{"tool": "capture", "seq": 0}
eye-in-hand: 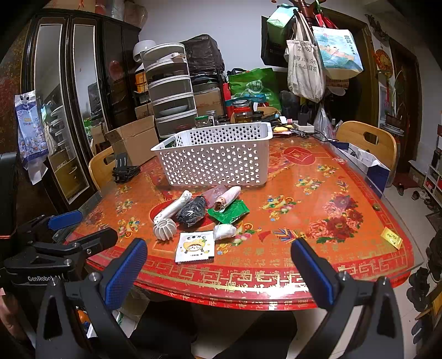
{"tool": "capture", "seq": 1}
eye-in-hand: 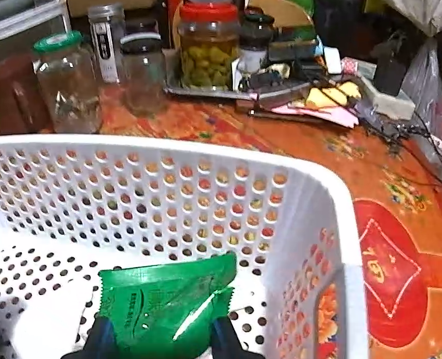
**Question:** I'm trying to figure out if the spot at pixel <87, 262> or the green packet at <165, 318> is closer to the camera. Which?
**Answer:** green packet at <165, 318>

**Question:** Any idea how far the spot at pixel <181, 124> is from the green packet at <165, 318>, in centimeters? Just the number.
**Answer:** 35.6

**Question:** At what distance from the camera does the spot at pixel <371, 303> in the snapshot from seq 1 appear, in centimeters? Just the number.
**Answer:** 25.5

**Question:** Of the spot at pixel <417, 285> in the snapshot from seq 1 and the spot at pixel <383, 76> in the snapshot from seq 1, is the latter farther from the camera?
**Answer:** Yes.

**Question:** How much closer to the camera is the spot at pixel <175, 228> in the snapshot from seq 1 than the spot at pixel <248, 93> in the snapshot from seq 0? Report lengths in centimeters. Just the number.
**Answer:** 89.7

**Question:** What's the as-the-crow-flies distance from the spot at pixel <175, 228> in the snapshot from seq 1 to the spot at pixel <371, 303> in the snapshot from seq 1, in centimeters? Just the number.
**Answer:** 19.2

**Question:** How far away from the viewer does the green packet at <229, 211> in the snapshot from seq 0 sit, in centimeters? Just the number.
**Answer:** 32.5

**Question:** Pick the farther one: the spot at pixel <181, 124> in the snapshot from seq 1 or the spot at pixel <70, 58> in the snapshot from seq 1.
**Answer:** spot at pixel <181, 124> in the snapshot from seq 1

